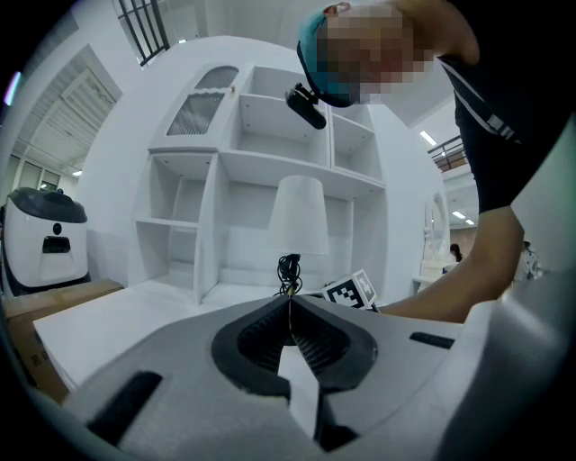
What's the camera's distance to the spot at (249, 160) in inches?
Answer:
17.0 inches
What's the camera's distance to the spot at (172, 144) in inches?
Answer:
13.2 inches
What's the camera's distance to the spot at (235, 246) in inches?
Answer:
24.0 inches
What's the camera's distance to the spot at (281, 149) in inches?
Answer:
27.1 inches
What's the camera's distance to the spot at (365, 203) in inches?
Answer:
25.1 inches
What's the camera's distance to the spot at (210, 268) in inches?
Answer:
17.6 inches
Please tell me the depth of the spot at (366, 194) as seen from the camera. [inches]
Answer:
24.3 inches
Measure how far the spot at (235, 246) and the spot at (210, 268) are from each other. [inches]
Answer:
7.0 inches
